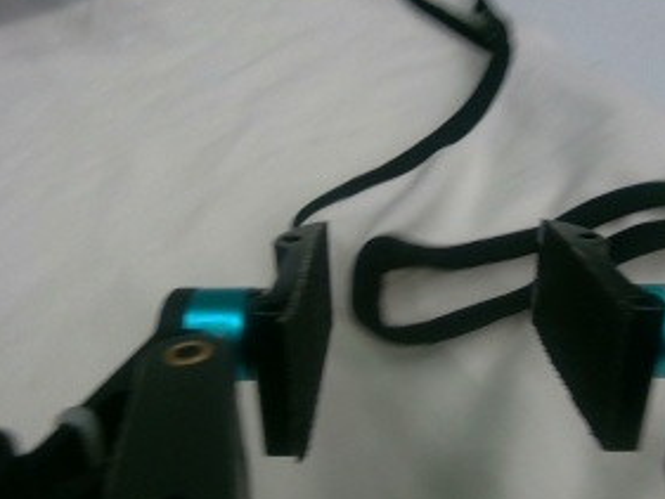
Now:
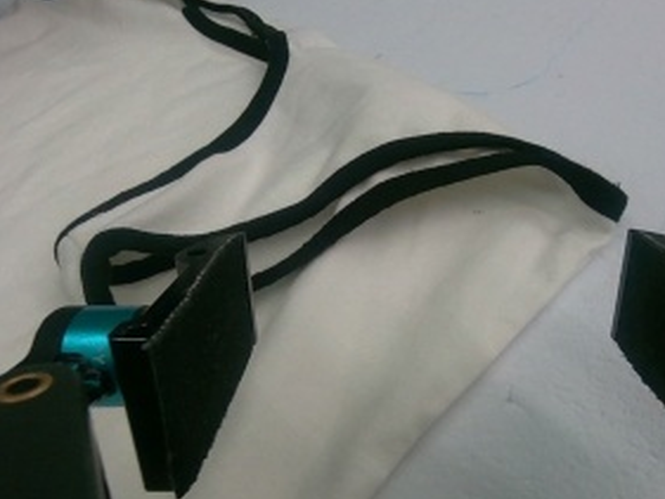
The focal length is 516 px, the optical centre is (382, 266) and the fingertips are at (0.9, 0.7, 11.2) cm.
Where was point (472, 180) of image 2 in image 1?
out of view
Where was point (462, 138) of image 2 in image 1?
out of view
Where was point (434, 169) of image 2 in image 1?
out of view
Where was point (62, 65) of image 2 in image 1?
[266, 12]
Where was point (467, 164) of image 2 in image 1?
out of view
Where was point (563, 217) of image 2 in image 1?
out of view
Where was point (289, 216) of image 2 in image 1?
[533, 241]
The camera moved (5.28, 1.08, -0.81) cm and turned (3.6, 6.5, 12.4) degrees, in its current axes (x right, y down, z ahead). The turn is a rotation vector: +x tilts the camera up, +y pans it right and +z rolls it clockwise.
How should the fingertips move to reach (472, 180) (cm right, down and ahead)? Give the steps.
Same point in image 1: out of view, so can't triangulate
Depth by eye ≈ 17.0 cm
Right of the camera = (x − centre x) × depth ÷ focal length = (472 − 382) × 17.0 ÷ 516 = 3.0 cm
Down from the camera = (y − centre y) × depth ÷ focal length = (180 − 266) × 17.0 ÷ 516 = -2.8 cm
From the fingertips = (right, down, depth) − fingertips = (3.0, -2.8, 17.0) − (0.9, 0.7, 11.2) = (2.1, -3.5, 5.8) cm
Between the fingers? no
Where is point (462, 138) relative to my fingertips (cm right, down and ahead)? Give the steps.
Same point in image 1: out of view, so can't triangulate
Depth by eye ≈ 16.6 cm
Right of the camera = (x − centre x) × depth ÷ focal length = (462 − 382) × 16.6 ÷ 516 = 2.6 cm
Down from the camera = (y − centre y) × depth ÷ focal length = (138 − 266) × 16.6 ÷ 516 = -4.1 cm
From the fingertips = (right, down, depth) − fingertips = (2.6, -4.1, 16.6) − (0.9, 0.7, 11.2) = (1.7, -4.8, 5.4) cm
Between the fingers? no
